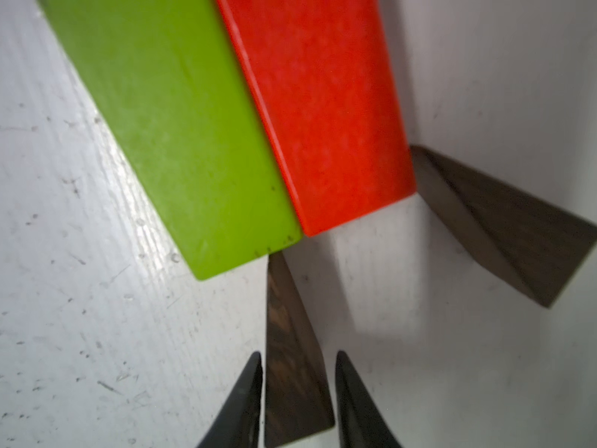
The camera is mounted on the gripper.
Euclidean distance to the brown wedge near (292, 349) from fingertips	2.8cm
